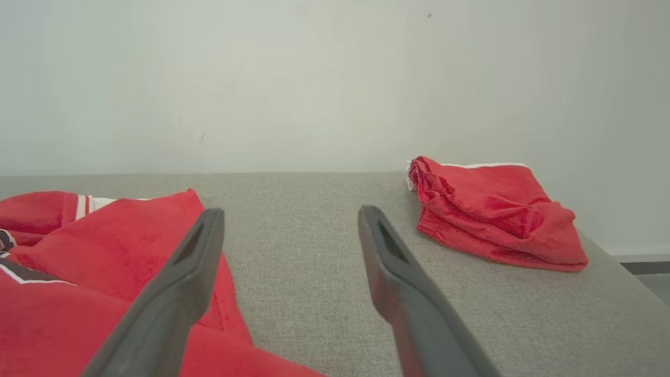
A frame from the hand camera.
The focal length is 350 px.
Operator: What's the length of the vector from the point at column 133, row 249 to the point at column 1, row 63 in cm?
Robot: approximately 53.0cm
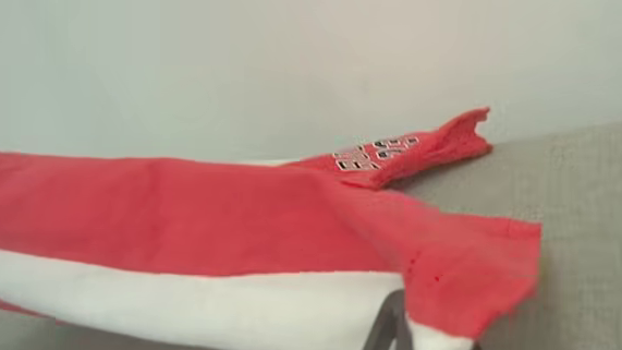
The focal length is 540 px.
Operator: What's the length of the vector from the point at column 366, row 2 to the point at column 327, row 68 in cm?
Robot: approximately 6.5cm
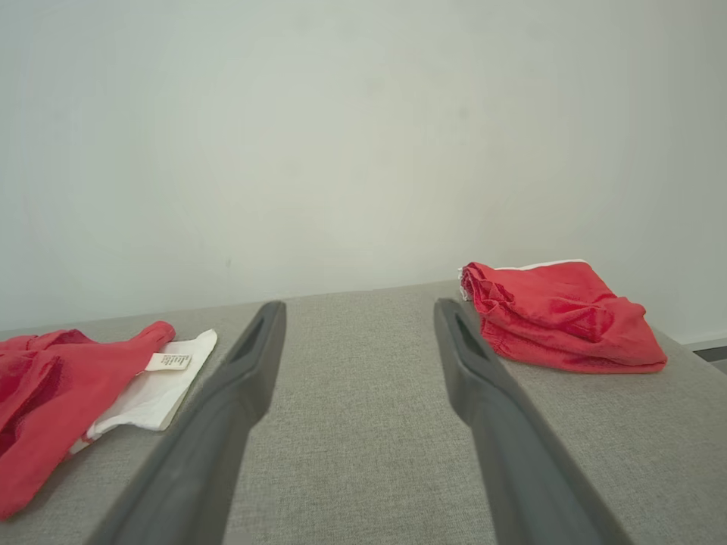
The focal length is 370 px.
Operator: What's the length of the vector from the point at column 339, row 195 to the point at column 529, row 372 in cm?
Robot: approximately 38.9cm
